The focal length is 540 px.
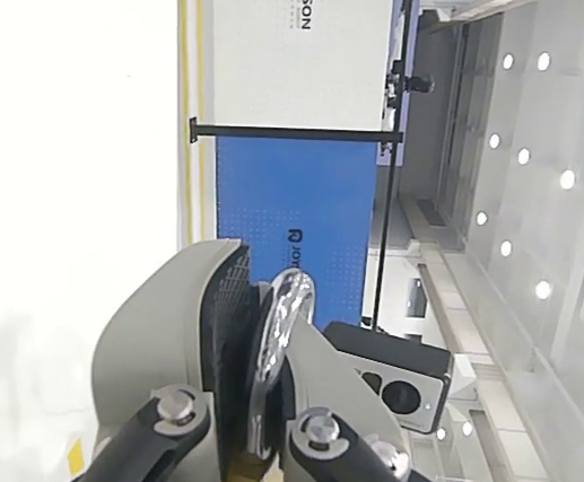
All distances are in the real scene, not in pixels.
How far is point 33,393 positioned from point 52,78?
20.9cm

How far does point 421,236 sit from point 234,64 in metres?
9.83

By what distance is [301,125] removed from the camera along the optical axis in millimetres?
3238

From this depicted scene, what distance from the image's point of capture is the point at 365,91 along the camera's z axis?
3146 mm

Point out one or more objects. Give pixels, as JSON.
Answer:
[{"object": "shackle", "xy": [280, 335]}]

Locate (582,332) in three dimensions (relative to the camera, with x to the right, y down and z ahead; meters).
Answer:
(4.714, 1.482, 8.797)

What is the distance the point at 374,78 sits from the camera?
122.78 inches

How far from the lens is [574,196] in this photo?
9.45m

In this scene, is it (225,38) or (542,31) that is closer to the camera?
(225,38)

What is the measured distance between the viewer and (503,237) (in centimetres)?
1095.0

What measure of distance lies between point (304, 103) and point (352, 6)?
0.56 m

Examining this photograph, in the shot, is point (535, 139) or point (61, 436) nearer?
point (61, 436)

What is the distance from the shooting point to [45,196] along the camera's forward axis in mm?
344

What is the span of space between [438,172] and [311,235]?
10212 millimetres

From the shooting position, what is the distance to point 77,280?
15.94 inches

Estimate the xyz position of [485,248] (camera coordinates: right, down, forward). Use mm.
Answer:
(4049, 176, 11552)

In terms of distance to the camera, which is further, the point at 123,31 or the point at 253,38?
the point at 253,38

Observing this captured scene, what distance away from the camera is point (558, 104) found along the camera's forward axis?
10.15 meters
